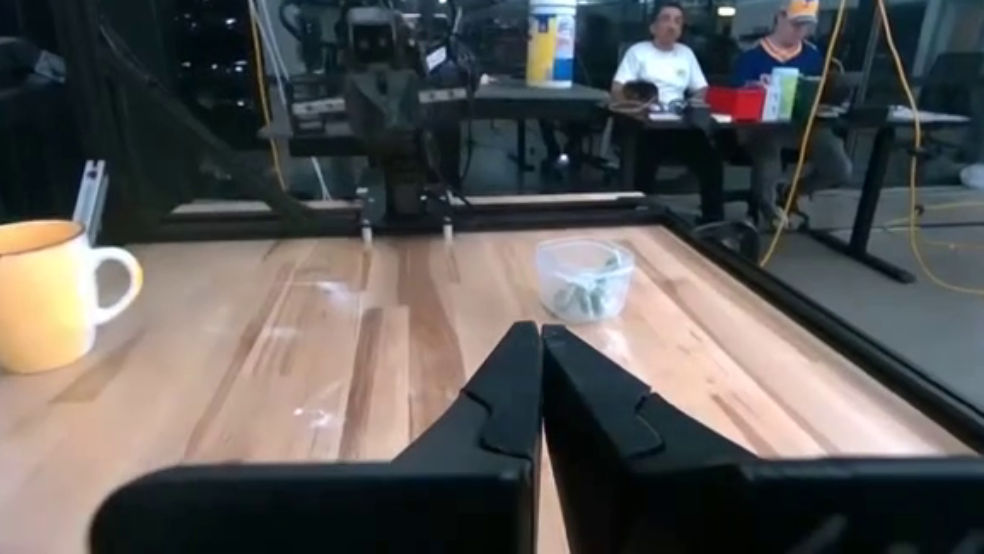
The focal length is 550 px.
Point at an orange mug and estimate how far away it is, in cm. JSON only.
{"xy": [28, 292], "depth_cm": 40.5}
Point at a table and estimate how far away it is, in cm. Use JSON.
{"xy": [434, 350], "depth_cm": 47.6}
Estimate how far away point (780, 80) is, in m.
2.38
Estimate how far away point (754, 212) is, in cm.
301.4
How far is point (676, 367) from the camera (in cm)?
45.4
